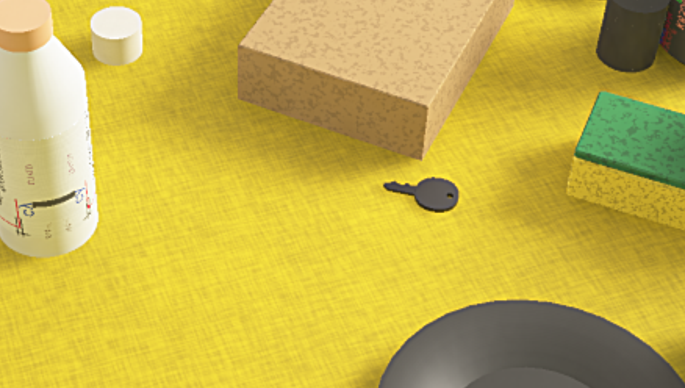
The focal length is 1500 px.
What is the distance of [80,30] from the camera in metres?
0.946

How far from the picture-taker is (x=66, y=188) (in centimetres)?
78.1

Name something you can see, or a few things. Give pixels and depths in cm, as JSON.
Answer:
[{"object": "box", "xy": [379, 30], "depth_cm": 89.1}, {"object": "sponge", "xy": [657, 163], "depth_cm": 83.3}, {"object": "cylinder", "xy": [116, 36], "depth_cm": 91.0}]

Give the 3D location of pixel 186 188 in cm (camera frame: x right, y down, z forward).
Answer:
(-8.9, -0.3, 85.3)

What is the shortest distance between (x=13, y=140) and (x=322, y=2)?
239mm

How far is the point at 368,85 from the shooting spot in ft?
2.810

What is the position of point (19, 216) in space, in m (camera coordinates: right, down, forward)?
(-0.172, 0.012, 0.789)

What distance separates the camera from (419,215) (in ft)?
2.781

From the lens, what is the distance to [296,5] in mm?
904

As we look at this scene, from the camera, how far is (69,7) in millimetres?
962

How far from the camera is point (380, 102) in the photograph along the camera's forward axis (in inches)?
33.82

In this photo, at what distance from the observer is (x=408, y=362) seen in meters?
0.756
